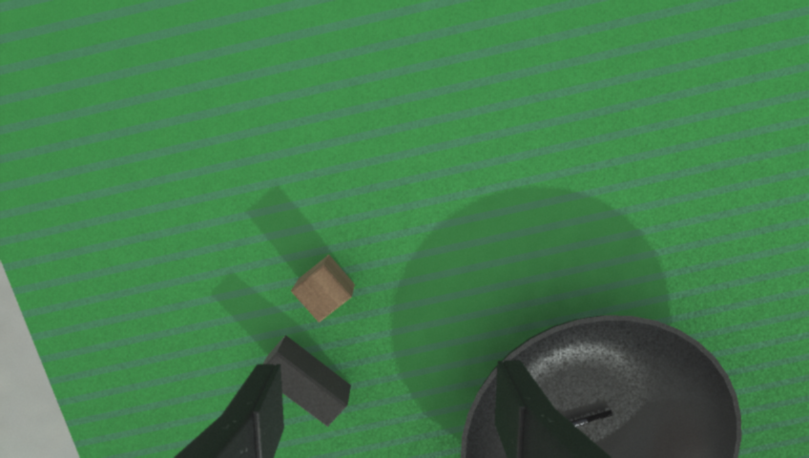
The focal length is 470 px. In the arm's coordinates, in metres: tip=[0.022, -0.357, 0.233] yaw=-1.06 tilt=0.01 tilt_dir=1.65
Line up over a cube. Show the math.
Cube: at (323, 288)
Spot straight below the gripper: (390, 274)
Error right in the image ≈ -0.038 m
Error up in the image ≈ 0.000 m
Image right, in the arm's axes = (cos(yaw), sin(yaw)) = (cos(-1.06), sin(-1.06)) = (0.489, -0.872)
Image up, in the arm's axes = (-sin(yaw), cos(yaw)) = (0.872, 0.489)
Move = error right × image right + error up × image up = -0.038 × (0.489, -0.872) + 0.000 × (0.872, 0.489) = (-0.019, 0.033) m
Goal = tip + move = (0.022, -0.357) + (-0.019, 0.033) = (0.003, -0.324) m
Distance to move = √((-0.019)² + 0.033²) = 0.038 m
Lined up already (within 0.02 m)? 0.038 ≥ 0.02, so no
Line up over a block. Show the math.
Block: at (309, 382)
Spot straight below the gripper: (390, 274)
Error right in the image ≈ -0.049 m
Error up in the image ≈ -0.059 m
Image right, in the arm's axes = (cos(yaw), sin(yaw)) = (cos(-1.06), sin(-1.06)) = (0.489, -0.872)
Image up, in the arm's axes = (-sin(yaw), cos(yaw)) = (0.872, 0.489)
Move = error right × image right + error up × image up = -0.049 × (0.489, -0.872) + (-0.059) × (0.872, 0.489) = (-0.075, 0.014) m
Goal = tip + move = (0.022, -0.357) + (-0.075, 0.014) = (-0.053, -0.343) m
Distance to move = √((-0.075)² + 0.014²) = 0.076 m
Lined up already (within 0.02 m)? 0.076 ≥ 0.02, so no
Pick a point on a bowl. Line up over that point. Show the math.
Bowl: at (627, 380)
Spot straight below the gripper: (390, 274)
Error right in the image ≈ 0.156 m
Error up in the image ≈ -0.074 m
Image right, in the arm's axes = (cos(yaw), sin(yaw)) = (cos(-1.06), sin(-1.06)) = (0.489, -0.872)
Image up, in the arm's axes = (-sin(yaw), cos(yaw)) = (0.872, 0.489)
Move = error right × image right + error up × image up = 0.156 × (0.489, -0.872) + (-0.074) × (0.872, 0.489) = (0.012, -0.172) m
Goal = tip + move = (0.022, -0.357) + (0.012, -0.172) = (0.034, -0.529) m
Distance to move = √(0.012² + (-0.172)²) = 0.172 m
Lined up already (within 0.02 m)? 0.172 ≥ 0.02, so no
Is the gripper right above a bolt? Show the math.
Bolt: at (592, 418)
Spot straight below the gripper: (390, 274)
Error right in the image ≈ 0.134 m
Error up in the image ≈ -0.099 m
Image right, in the arm's axes = (cos(yaw), sin(yaw)) = (cos(-1.06), sin(-1.06)) = (0.489, -0.872)
Image up, in the arm's axes = (-sin(yaw), cos(yaw)) = (0.872, 0.489)
Move = error right × image right + error up × image up = 0.134 × (0.489, -0.872) + (-0.099) × (0.872, 0.489) = (-0.021, -0.165) m
Goal = tip + move = (0.022, -0.357) + (-0.021, -0.165) = (0.001, -0.522) m
Distance to move = √((-0.021)² + (-0.165)²) = 0.166 m
Lined up (within 0.02 m)? 0.166 ≥ 0.02, so no
